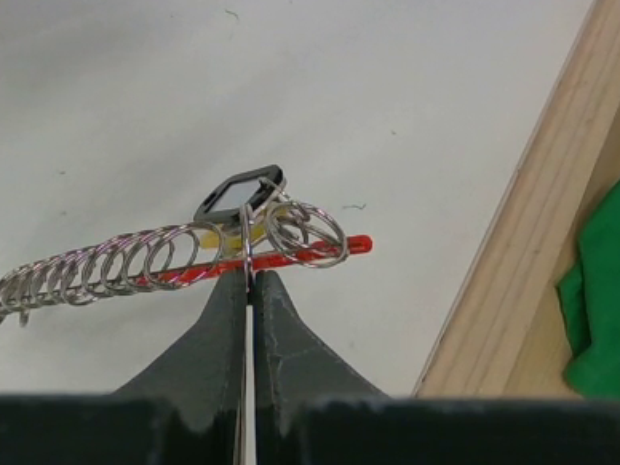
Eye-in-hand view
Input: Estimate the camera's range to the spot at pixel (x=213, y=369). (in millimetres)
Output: Estimated at 87 millimetres.
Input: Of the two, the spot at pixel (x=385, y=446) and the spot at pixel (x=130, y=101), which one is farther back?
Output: The spot at pixel (x=130, y=101) is farther.
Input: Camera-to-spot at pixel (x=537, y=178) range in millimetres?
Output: 423 millimetres or so.
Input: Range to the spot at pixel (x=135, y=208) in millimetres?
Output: It's roughly 319 millimetres from the lens.
